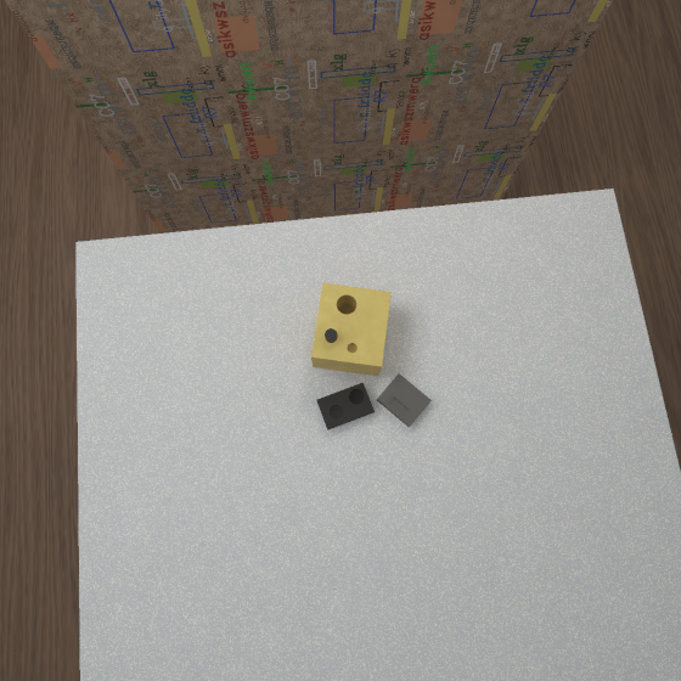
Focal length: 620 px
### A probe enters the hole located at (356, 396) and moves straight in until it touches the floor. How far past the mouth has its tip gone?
1.2 cm

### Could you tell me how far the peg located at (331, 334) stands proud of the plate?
1.5 cm

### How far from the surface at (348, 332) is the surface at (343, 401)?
11.6 cm

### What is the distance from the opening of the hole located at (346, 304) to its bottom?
5.0 cm

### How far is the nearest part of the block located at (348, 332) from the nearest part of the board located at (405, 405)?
2.3 cm

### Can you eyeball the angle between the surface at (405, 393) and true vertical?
90°

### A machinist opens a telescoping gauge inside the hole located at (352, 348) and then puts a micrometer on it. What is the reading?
1.6 cm

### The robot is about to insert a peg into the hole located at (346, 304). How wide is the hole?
3.2 cm

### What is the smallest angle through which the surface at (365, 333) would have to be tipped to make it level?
0°

